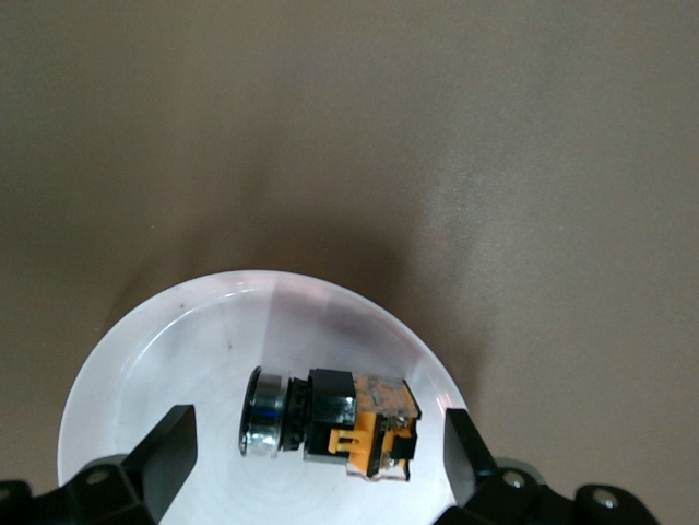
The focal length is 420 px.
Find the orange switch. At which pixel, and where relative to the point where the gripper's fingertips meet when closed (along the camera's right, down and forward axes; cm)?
(334, 422), offset (0.4, -0.1, -0.6)

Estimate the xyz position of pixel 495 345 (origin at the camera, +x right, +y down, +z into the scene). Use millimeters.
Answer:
(64, 36, 188)

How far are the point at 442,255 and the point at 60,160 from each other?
179 mm

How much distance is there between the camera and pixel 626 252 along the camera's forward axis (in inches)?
7.09

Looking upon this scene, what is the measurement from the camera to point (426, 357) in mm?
175

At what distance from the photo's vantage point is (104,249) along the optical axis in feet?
0.641

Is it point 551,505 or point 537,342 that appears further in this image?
point 537,342

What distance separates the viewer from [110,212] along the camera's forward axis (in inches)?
7.61

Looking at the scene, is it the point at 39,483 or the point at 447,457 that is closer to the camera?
the point at 447,457

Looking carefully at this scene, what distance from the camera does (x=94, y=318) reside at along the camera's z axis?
0.199 meters

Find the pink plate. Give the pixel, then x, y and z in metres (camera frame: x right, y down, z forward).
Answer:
[141, 361], at (-0.097, 0.044, 0.192)

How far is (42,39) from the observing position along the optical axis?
0.612 ft

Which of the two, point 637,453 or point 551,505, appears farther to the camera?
point 637,453

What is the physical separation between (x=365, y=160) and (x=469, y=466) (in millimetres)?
124

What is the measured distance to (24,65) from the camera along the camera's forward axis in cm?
18.8

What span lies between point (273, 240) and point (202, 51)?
0.087 m

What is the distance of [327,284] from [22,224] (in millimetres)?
148

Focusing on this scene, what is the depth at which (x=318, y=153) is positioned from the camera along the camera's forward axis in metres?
0.184

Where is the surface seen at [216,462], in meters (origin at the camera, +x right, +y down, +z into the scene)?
(-0.064, 0.094, 0.199)
